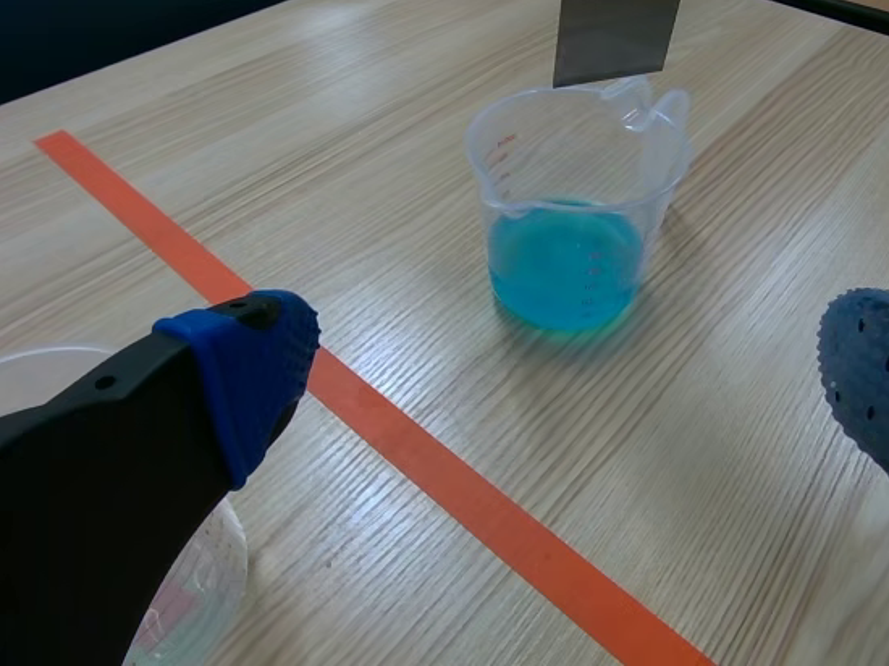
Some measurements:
If the blue-liquid cup stays put, does the strip need a nudge closer to the camera or farther from the camera to meet it?
a. closer b. farther
b
If the robot picked up the blue liquid and carried it over to the strip, would it move up or down in the image?
a. down b. up
a
The blue-liquid cup won't move. To reach it, does the strip go up or down in the image?
a. down b. up
b
The gripper's maximum opening is 4cm. Is the blue liquid narrow enough to go between the fingers?
a. No b. Yes
a
